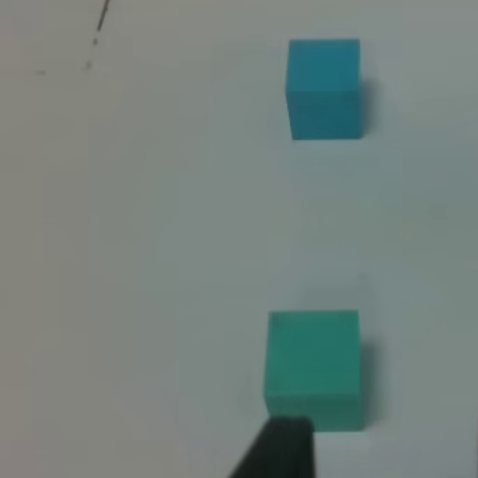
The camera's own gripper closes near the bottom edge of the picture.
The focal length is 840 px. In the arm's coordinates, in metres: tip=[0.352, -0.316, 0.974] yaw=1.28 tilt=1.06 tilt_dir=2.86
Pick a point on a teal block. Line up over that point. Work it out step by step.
Teal block: at (313, 369)
Going straight down, the gripper lands: below the picture
Gap right in the picture ≈ -0.027 m
Gap up in the picture ≈ 0.128 m
Picture right, in the arm's axes = (cos(yaw), sin(yaw)) = (cos(1.28), sin(1.28)) = (0.287, 0.958)
Picture up, in the arm's axes = (-sin(yaw), cos(yaw)) = (-0.958, 0.287)
Move = gap right × picture right + gap up × picture up = -0.027 × (0.287, 0.958) + 0.128 × (-0.958, 0.287) = (-0.130, 0.011) m
New position = tip + move = (0.352, -0.316) + (-0.130, 0.011) = (0.222, -0.305) m
Length of the move = √((-0.130)² + 0.011²) = 0.130 m
Already lined up (within 0.02 m)? 0.130 ≥ 0.02, so no
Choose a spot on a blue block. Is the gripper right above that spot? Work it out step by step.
Blue block: at (325, 89)
Going straight down, the gripper lands: below the picture
Gap right in the picture ≈ -0.023 m
Gap up in the picture ≈ 0.295 m
Picture right, in the arm's axes = (cos(yaw), sin(yaw)) = (cos(1.28), sin(1.28)) = (0.287, 0.958)
Picture up, in the arm's axes = (-sin(yaw), cos(yaw)) = (-0.958, 0.287)
Move = gap right × picture right + gap up × picture up = -0.023 × (0.287, 0.958) + 0.295 × (-0.958, 0.287) = (-0.289, 0.063) m
New position = tip + move = (0.352, -0.316) + (-0.289, 0.063) = (0.063, -0.253) m
Length of the move = √((-0.289)² + 0.063²) = 0.296 m
Lined up (within 0.02 m)? 0.296 ≥ 0.02, so no
